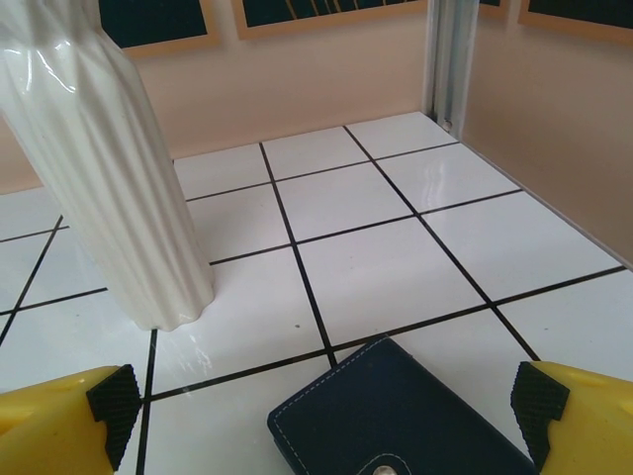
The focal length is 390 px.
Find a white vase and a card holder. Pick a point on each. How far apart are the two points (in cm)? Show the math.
White vase: pixel (108, 179), depth ≈ 17.6 cm
Card holder: pixel (401, 421), depth ≈ 16.9 cm
Offset in the image plane ≈ 16.8 cm
Depth offset = 17.6 - 16.9 = 0.7 cm
Straight-line distance = sqrt(offset in the image plane^2 + depth offset^2) = sqrt(16.8^2 + 0.7^2) = 16.8 cm
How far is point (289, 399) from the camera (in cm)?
18.1
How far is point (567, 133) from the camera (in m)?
0.325
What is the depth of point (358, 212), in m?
0.321
